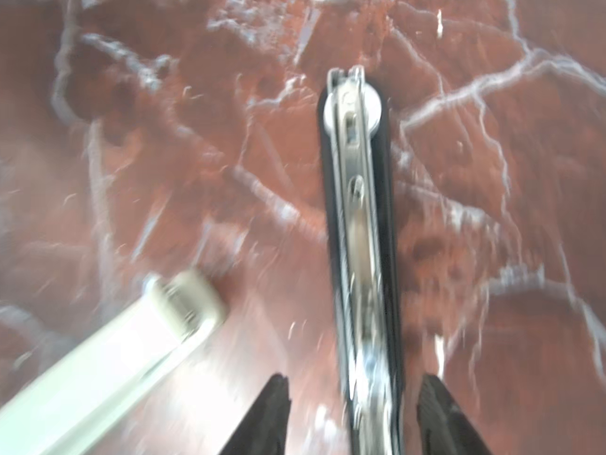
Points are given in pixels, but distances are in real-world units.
### Next, the distance between the spot at pixel [429, 109] and the spot at pixel [427, 166].
1.1 in

### What depth would a depth sensor at the camera report for the spot at pixel [429, 109]?
6.2 in

### What's the range from the camera to the spot at pixel [312, 30]?
6.7 in

### The spot at pixel [427, 166] closer than 4.9 in to the lens? True or false?
False

